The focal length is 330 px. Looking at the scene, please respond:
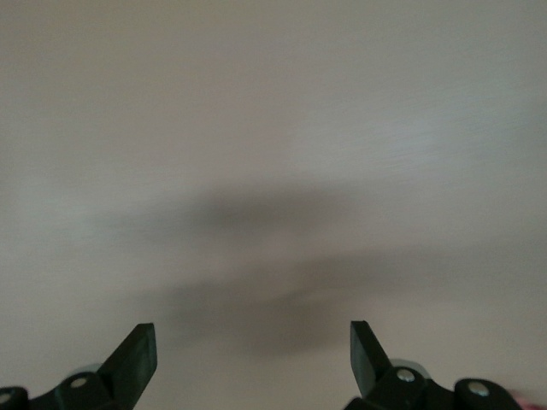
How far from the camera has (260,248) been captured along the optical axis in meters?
0.22

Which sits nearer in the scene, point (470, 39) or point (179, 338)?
point (470, 39)

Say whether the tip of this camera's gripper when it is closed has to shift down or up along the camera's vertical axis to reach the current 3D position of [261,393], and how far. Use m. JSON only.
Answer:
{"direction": "down", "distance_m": 0.071}

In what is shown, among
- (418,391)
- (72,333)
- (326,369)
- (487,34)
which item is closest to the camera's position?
(418,391)

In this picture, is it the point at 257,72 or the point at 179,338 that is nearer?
the point at 257,72

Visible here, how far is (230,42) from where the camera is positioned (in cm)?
21.2

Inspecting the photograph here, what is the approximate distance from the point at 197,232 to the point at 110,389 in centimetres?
12.5

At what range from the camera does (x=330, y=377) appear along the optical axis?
22.0 centimetres

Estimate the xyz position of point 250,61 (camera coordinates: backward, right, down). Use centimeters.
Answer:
(-21.1, -1.6, -9.3)

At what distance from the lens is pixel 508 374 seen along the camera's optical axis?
0.662 ft

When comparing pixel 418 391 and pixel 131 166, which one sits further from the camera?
pixel 131 166

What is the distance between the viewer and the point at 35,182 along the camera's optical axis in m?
0.24

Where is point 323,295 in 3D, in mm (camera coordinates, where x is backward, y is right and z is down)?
(-216, 31, 59)

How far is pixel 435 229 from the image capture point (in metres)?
0.20

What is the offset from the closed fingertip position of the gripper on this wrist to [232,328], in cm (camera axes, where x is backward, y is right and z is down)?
(-6.5, -1.9, 2.5)

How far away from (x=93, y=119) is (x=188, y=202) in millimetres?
92

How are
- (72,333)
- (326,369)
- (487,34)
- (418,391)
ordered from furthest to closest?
(72,333) → (326,369) → (487,34) → (418,391)

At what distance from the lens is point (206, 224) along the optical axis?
225mm

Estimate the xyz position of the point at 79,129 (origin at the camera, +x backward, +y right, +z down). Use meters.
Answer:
(-0.235, -0.140, -0.055)

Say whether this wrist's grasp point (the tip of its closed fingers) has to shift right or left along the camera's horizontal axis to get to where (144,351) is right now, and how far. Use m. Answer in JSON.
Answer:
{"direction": "left", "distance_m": 0.043}

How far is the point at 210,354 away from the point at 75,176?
0.16m

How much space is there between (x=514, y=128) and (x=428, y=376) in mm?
160

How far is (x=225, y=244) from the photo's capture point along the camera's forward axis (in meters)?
0.22

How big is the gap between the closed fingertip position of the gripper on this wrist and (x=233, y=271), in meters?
0.07

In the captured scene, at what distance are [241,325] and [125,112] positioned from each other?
0.17m

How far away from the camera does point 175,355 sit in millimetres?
238

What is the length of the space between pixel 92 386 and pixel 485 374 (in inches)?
8.61
